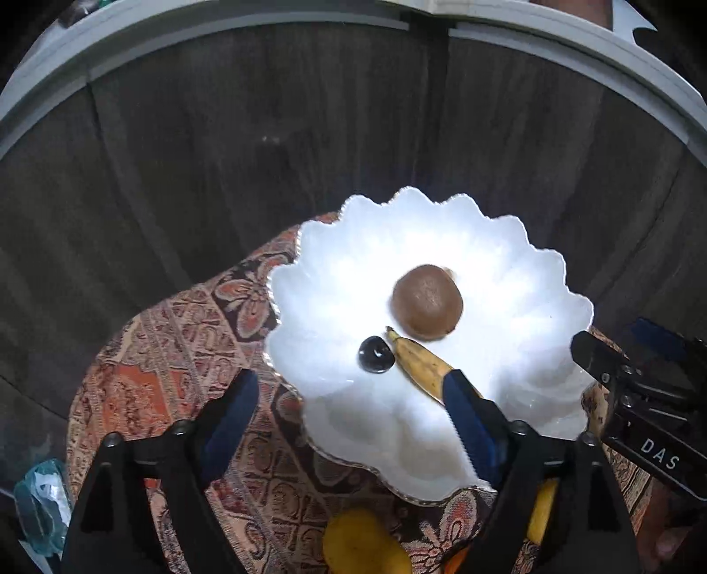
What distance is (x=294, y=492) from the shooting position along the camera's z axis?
16.1cm

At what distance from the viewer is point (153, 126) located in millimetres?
173

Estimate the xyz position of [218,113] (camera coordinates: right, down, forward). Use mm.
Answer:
(-138, -195, 210)

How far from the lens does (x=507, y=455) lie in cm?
6.0

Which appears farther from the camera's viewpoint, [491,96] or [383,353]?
[491,96]

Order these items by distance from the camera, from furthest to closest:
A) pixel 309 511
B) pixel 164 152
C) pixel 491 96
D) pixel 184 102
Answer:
1. pixel 491 96
2. pixel 164 152
3. pixel 184 102
4. pixel 309 511

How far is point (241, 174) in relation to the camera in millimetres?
280

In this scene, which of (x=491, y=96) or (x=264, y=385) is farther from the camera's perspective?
(x=491, y=96)

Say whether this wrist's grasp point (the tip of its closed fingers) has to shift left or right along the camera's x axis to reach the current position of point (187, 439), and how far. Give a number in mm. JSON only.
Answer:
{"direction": "left", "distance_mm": 48}

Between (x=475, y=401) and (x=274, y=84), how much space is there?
331 mm

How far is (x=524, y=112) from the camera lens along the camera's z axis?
9.04 inches

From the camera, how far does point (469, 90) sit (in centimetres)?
27.2

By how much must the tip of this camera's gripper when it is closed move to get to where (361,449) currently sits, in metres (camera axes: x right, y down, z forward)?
(0.007, 0.054, 0.014)

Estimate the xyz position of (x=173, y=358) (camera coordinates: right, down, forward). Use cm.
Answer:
(-17.4, 5.8, 22.2)

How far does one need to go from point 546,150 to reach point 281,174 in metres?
0.344

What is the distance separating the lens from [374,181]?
42.2cm

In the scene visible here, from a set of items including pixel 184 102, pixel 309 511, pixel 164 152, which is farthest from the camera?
pixel 164 152

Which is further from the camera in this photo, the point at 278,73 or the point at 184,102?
the point at 278,73

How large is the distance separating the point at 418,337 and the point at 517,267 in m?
0.136

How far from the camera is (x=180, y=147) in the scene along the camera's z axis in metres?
0.210

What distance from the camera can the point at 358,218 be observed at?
26.2cm

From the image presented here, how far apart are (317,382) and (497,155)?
368 millimetres

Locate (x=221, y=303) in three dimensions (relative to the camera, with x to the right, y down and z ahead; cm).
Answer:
(-13.6, 0.4, 26.4)

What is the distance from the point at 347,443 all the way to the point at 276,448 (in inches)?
2.92

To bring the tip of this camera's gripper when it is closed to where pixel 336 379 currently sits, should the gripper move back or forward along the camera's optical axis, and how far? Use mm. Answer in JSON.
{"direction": "forward", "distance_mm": 68}

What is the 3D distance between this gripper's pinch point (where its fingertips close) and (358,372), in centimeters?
8.7

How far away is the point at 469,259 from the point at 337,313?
6.09 inches
